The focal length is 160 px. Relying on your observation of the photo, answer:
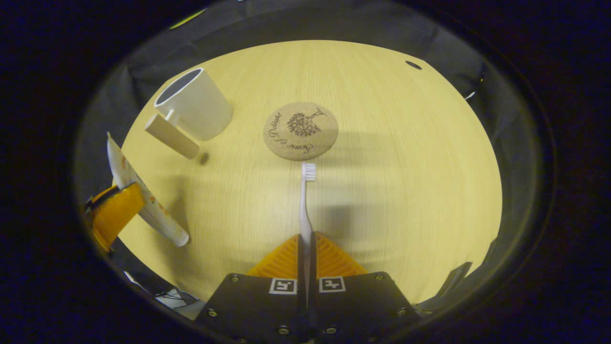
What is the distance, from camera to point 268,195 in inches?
6.31

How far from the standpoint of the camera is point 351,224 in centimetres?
14.6

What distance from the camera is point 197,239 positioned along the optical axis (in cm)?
14.8

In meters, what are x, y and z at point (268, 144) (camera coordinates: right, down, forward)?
(-0.044, -0.043, 0.174)

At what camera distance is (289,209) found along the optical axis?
0.15 m

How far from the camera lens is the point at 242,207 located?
0.16 m

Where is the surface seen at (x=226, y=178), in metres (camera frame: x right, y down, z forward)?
(-0.097, 0.004, 0.170)

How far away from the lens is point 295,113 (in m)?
0.18

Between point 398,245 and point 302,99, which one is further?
point 302,99

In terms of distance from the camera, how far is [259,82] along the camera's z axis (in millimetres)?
225

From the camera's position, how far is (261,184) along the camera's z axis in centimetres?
16.5

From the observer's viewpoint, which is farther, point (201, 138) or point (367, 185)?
point (201, 138)

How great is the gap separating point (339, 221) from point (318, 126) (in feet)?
0.41

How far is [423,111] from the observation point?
18.3cm

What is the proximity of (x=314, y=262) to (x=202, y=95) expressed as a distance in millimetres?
218

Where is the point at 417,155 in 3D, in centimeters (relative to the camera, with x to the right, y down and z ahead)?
(14.7, -3.1, 16.2)

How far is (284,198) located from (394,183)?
0.12 metres

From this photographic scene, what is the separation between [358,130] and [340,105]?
5.3 cm

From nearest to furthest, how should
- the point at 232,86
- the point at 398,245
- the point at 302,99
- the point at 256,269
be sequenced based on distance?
the point at 256,269, the point at 398,245, the point at 302,99, the point at 232,86

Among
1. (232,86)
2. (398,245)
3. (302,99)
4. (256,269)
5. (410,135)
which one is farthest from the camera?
(232,86)

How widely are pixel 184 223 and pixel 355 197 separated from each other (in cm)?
22.7

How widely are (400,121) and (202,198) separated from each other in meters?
0.30

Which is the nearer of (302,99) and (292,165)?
(292,165)
